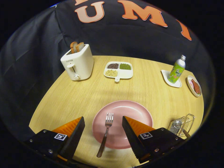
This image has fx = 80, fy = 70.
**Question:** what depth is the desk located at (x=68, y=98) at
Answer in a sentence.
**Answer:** The range from the camera to the desk located at (x=68, y=98) is 12.5 inches.

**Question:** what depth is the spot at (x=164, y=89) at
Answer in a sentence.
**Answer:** The range from the camera to the spot at (x=164, y=89) is 12.8 inches.

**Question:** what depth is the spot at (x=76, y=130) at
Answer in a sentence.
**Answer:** The range from the camera to the spot at (x=76, y=130) is 3.2 inches.

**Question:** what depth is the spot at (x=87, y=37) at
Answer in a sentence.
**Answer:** The range from the camera to the spot at (x=87, y=37) is 23.1 inches.

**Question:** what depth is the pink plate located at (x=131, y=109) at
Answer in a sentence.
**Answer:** The range from the camera to the pink plate located at (x=131, y=109) is 10.3 inches.

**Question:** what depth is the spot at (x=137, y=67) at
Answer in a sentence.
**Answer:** The range from the camera to the spot at (x=137, y=67) is 18.5 inches.

